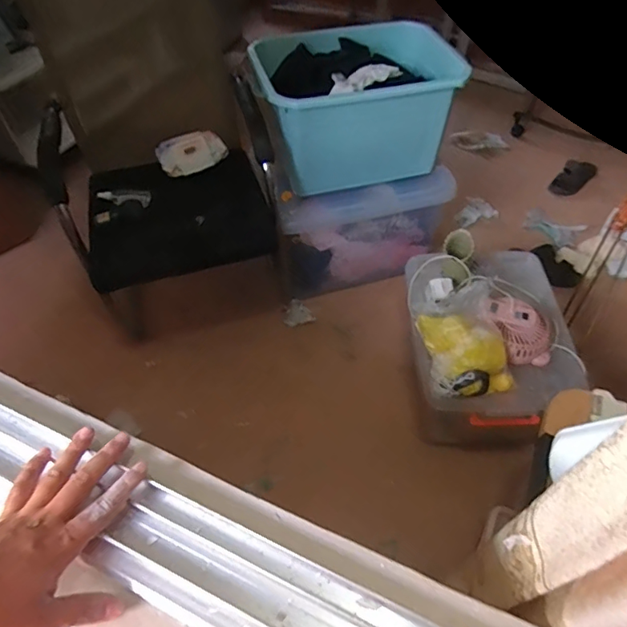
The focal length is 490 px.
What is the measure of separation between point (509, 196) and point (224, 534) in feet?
6.569

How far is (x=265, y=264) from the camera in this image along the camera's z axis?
65.34 inches

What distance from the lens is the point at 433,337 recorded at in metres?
1.138

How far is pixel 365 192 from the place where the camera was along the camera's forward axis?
58.59 inches

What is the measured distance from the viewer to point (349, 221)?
1.535 metres

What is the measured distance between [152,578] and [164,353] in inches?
50.23

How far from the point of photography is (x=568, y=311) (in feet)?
4.935

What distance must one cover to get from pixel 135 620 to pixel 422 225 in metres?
1.427

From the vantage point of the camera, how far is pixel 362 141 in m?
1.367

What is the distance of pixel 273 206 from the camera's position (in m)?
1.351

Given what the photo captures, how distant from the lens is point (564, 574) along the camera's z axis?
0.328 m

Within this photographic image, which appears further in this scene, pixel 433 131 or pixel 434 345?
pixel 433 131

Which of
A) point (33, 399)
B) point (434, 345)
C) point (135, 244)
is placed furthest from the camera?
point (135, 244)

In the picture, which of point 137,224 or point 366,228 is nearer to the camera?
point 137,224

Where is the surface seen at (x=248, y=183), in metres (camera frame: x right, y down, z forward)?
(-0.179, -0.359, 1.357)

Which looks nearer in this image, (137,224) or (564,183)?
(137,224)

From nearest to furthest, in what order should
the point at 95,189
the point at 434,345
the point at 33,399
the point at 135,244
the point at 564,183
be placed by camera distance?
1. the point at 33,399
2. the point at 434,345
3. the point at 135,244
4. the point at 95,189
5. the point at 564,183

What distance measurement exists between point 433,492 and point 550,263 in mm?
957

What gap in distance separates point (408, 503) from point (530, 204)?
1.344 m

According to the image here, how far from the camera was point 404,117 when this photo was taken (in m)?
1.335

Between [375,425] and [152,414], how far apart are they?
656 millimetres

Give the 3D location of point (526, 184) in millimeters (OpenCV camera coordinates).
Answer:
(927, -563, 2087)

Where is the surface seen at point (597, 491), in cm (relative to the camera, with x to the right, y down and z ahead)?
(17.4, 10.9, 29.0)
